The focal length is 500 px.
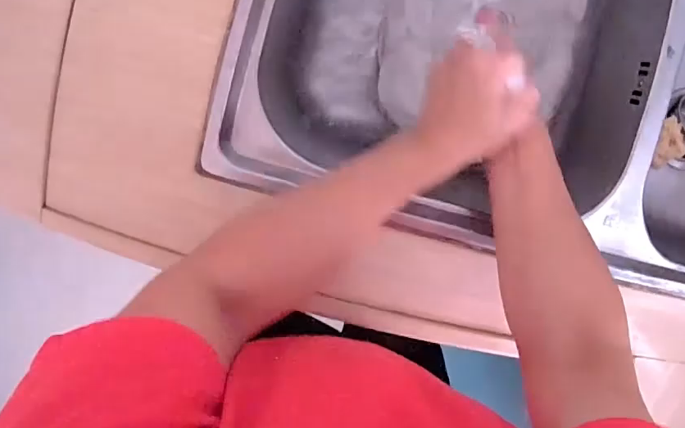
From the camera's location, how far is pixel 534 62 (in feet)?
1.744

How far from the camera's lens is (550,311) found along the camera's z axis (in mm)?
322

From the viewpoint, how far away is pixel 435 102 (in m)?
0.372

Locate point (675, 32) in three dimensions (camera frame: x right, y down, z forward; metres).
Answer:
(0.307, -0.166, 0.368)

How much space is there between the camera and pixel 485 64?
0.347 m

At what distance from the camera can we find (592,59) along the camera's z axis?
0.504m

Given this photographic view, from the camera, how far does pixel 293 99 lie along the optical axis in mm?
521

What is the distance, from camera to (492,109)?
0.351 metres

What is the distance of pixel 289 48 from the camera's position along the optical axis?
511mm

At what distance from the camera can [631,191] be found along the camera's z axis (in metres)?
0.412

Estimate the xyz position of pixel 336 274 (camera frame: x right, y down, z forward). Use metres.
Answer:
(-0.005, 0.046, 0.380)

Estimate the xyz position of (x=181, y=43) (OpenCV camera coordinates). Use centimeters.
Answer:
(-13.7, -14.0, 38.8)
